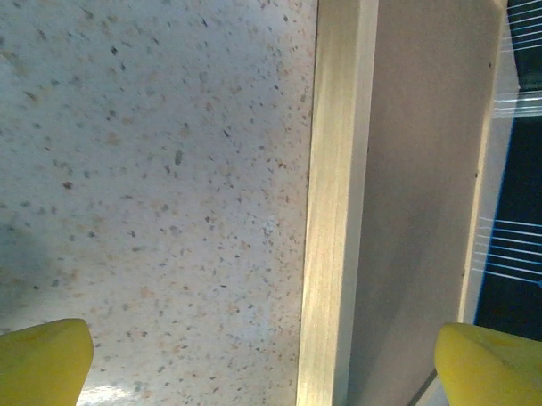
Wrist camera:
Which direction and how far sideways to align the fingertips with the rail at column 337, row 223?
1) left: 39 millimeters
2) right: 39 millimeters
2
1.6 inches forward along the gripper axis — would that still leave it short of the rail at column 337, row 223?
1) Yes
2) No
1
